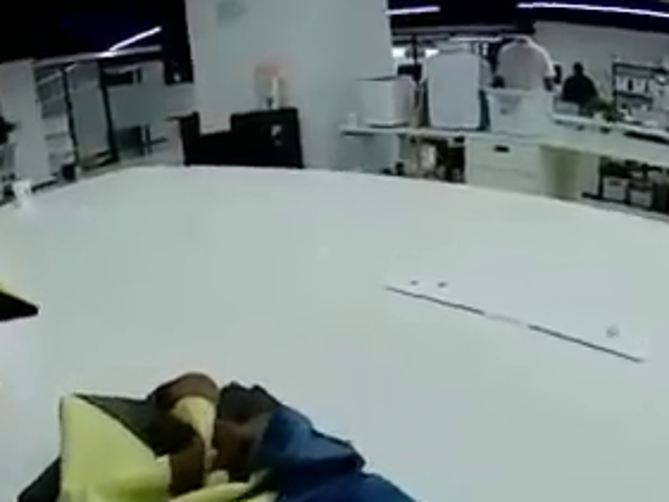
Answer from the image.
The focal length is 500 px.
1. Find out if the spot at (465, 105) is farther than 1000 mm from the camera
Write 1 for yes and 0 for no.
1
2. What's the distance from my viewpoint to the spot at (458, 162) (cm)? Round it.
Roughly 260 cm.
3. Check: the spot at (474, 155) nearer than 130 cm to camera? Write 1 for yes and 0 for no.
0
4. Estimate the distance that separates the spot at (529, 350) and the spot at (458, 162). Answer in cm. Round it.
I'd say 229 cm.
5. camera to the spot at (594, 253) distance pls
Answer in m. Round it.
It's 0.69 m away.
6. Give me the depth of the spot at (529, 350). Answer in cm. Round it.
That's 44 cm.
